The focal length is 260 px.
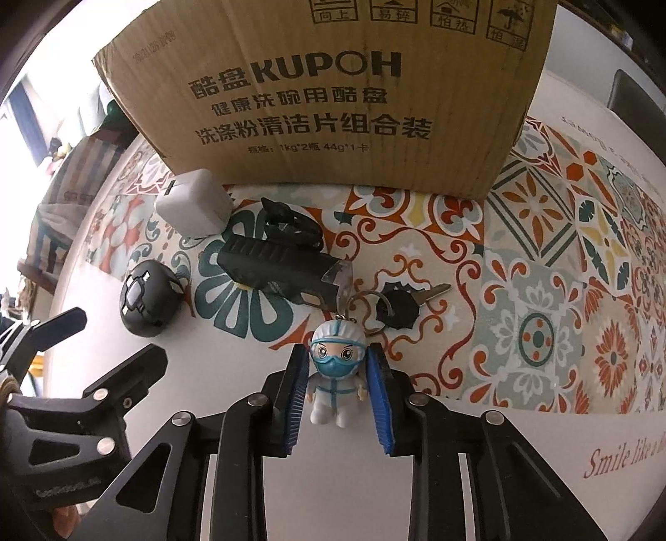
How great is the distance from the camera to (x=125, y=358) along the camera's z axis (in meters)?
0.150

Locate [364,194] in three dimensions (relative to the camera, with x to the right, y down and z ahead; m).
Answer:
(0.018, -0.061, 0.162)

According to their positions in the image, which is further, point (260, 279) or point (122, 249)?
point (122, 249)

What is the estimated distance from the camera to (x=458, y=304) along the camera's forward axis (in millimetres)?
133

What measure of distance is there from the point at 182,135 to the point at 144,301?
110mm

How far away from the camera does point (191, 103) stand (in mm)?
97

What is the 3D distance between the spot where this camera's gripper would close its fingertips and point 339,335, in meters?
0.023

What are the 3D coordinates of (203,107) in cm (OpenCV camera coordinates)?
(-7.3, -9.8, 10.1)

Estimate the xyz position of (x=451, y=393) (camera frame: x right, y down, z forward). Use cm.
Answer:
(6.1, 5.7, 11.9)

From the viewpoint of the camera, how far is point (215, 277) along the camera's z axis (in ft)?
0.520

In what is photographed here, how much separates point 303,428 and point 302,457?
0.018 meters

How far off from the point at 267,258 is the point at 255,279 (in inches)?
0.58

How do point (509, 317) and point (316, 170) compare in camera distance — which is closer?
point (509, 317)

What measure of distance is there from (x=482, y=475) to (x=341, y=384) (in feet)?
0.242

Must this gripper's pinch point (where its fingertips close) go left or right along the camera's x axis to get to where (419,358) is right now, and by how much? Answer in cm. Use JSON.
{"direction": "right", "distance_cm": 4.2}

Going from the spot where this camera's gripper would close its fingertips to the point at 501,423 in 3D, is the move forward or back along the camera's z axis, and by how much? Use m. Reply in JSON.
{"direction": "back", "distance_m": 0.071}

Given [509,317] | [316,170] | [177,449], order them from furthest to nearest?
1. [316,170]
2. [509,317]
3. [177,449]

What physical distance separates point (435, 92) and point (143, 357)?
17.8 centimetres

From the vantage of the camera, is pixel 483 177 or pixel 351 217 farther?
pixel 351 217

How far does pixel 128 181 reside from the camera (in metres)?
0.225

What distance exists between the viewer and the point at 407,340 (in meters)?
0.131

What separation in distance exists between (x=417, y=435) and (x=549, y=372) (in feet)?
0.382

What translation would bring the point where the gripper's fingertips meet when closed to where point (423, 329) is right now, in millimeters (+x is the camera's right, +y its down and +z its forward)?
(45, -14, 2)

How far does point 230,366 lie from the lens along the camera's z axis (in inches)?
5.46

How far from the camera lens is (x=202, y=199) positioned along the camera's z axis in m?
0.135

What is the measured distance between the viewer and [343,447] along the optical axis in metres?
0.117

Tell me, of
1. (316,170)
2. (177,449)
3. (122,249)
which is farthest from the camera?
(122,249)
